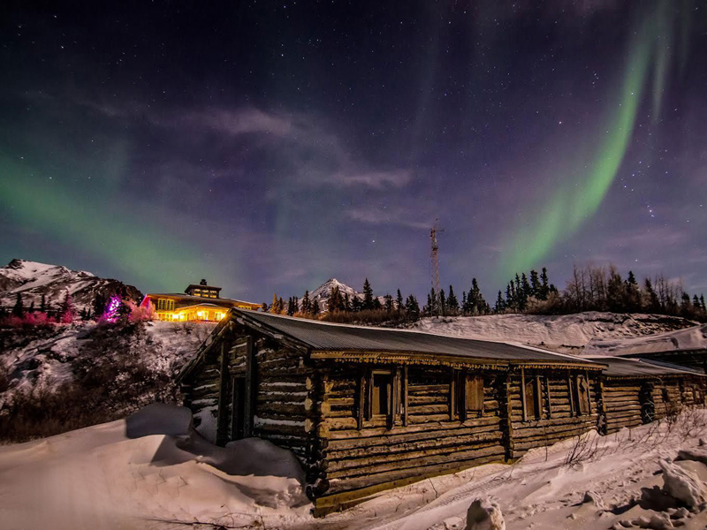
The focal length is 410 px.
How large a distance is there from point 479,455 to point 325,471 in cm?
597

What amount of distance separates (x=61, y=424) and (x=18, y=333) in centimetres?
2931

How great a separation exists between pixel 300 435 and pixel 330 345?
94.8 inches

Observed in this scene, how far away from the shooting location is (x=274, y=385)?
38.0ft

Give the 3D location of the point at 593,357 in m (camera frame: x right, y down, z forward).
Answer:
(18.29, 7.04, 31.31)

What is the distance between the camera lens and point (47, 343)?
38875 millimetres

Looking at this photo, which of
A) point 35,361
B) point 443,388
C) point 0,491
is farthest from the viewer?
point 35,361

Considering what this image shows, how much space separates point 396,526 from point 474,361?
637cm

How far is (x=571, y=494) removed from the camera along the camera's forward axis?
673cm

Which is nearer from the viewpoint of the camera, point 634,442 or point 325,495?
point 325,495

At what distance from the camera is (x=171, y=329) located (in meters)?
42.7

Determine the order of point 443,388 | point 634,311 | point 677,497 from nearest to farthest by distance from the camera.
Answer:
point 677,497, point 443,388, point 634,311

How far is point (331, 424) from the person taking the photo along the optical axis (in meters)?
9.89

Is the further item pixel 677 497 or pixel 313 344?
pixel 313 344

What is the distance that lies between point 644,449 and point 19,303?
225 feet

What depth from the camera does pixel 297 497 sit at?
30.4ft

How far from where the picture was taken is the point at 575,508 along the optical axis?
5555mm

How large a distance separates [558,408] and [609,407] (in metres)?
5.54

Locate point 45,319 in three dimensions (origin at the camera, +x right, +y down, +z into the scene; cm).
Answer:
(-3400, 600, 4534)

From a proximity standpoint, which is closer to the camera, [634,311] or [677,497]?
[677,497]

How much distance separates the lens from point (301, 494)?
9.37 metres

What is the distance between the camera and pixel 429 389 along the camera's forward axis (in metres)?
12.1

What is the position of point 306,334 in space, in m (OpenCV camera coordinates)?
(-1.29, 1.89, 11.18)
